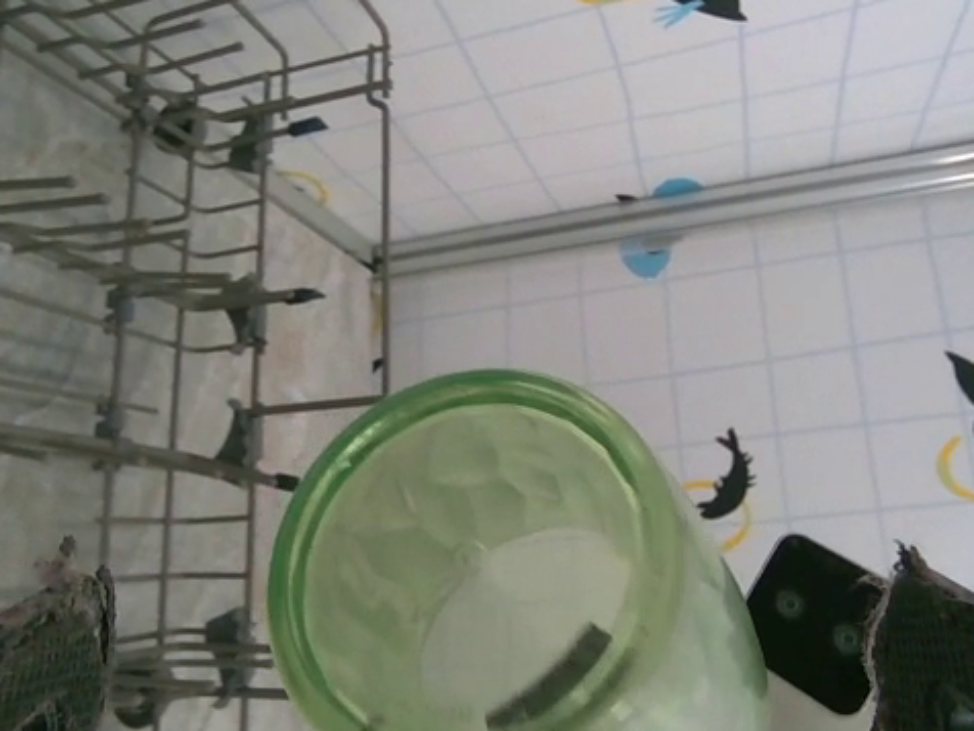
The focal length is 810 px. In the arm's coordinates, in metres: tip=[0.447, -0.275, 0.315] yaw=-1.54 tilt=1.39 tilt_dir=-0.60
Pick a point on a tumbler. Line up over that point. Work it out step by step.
Tumbler: at (506, 603)
Spot straight below the gripper: (275, 624)
Gap right in the image ≈ 0.012 m
Gap up in the image ≈ 0.004 m
Image right, in the arm's axes = (cos(yaw), sin(yaw)) = (cos(-1.54), sin(-1.54)) = (0.031, -1.000)
Image up, in the arm's axes = (-sin(yaw), cos(yaw)) = (1.000, 0.031)
Move = gap right × image right + gap up × image up = 0.012 × (0.031, -1.000) + 0.004 × (1.000, 0.031) = (0.004, -0.012) m
New position = tip + move = (0.447, -0.275) + (0.004, -0.012) = (0.451, -0.287) m
Length of the move = √(0.004² + (-0.012)²) = 0.013 m
Lined up before moving (within 0.02 m)? 0.013 < 0.02, so yes
